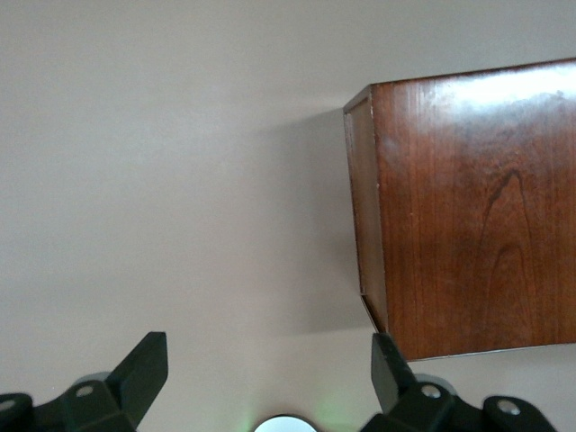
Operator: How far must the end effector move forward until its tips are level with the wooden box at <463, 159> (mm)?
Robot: 244 mm
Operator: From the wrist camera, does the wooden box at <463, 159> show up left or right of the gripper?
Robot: right
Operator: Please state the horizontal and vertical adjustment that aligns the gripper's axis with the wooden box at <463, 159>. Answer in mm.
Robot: 207 mm to the right / 110 mm up
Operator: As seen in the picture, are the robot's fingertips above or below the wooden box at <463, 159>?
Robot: below
